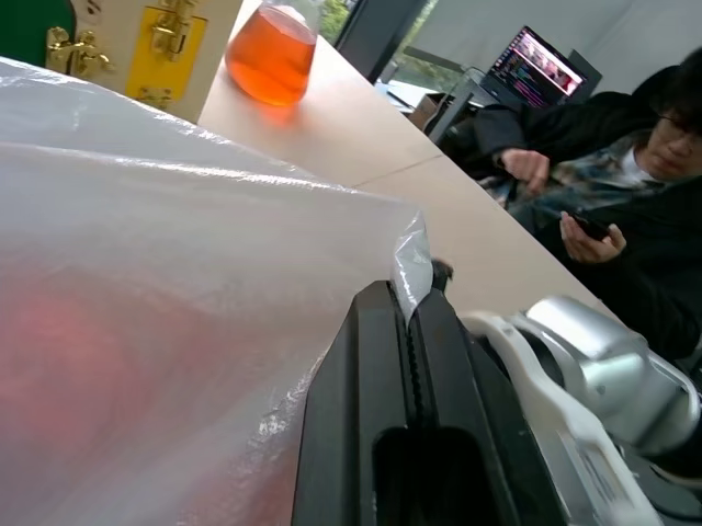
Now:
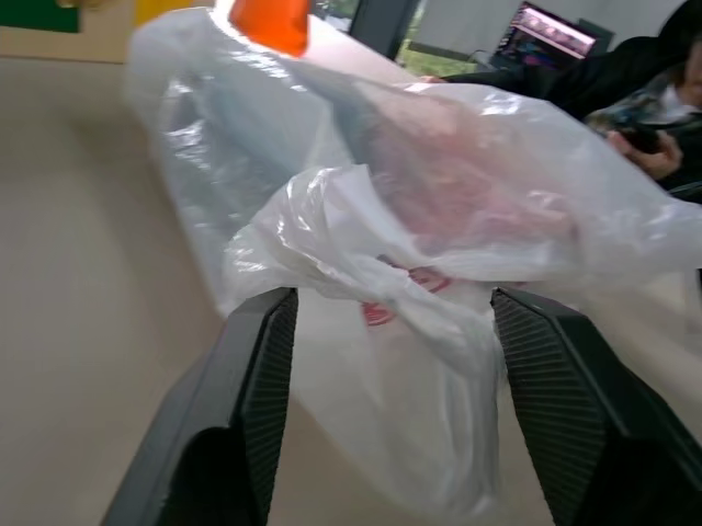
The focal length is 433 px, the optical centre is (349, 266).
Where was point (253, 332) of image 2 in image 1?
on the gripper
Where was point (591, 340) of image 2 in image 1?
on the gripper
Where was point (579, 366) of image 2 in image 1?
on the gripper
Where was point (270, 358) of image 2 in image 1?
on the gripper
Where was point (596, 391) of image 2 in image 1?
on the gripper
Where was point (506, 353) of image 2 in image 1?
on the gripper
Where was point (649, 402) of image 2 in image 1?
on the gripper
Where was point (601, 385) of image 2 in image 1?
on the gripper
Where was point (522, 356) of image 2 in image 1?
on the gripper
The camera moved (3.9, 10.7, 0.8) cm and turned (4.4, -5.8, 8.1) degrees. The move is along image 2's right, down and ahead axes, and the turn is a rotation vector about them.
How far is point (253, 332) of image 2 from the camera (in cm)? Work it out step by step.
Match in image 1: it moves with the camera, so can't triangulate
Estimated depth ~ 7.2 cm
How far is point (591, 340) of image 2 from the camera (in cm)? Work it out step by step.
Match in image 1: it moves with the camera, so can't triangulate
Estimated depth ~ 7.2 cm
